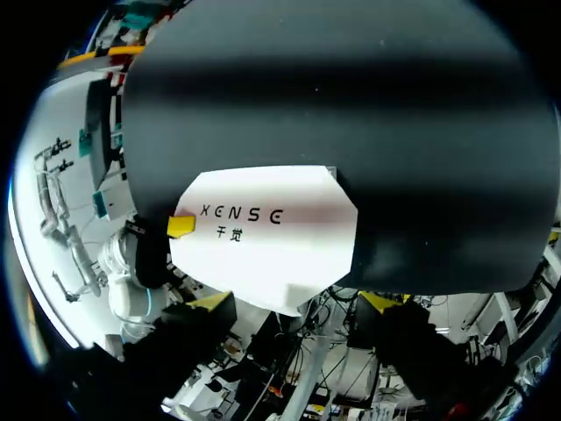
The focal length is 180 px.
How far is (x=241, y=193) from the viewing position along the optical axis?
22.0 cm

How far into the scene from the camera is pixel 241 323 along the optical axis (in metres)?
2.260

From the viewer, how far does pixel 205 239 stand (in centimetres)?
21.6

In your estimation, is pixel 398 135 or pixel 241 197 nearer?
pixel 398 135

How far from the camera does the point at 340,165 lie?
209 mm

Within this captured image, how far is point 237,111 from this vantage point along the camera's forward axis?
22.5 centimetres

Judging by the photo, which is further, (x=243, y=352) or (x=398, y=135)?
(x=243, y=352)

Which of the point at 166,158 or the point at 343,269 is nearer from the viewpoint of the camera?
the point at 343,269

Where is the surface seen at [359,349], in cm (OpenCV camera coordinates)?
(33.9, 63.3, 73.4)

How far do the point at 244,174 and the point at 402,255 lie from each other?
0.800ft

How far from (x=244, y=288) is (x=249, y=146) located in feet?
0.628

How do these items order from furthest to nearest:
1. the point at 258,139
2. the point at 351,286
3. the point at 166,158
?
the point at 166,158, the point at 351,286, the point at 258,139

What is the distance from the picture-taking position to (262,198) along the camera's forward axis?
207mm

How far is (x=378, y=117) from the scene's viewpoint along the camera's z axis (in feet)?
0.546

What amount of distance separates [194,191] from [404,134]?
0.303 metres

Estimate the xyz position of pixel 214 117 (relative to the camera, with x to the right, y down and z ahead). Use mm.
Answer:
(-129, -176, 242)

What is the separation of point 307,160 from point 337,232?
0.343ft

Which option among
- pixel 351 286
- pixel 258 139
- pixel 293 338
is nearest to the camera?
pixel 258 139

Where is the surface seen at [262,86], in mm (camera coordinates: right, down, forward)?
(-42, -189, 196)

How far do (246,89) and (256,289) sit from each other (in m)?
0.264

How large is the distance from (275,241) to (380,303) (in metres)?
0.124

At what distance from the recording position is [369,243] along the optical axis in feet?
0.775

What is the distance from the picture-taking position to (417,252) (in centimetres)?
21.1
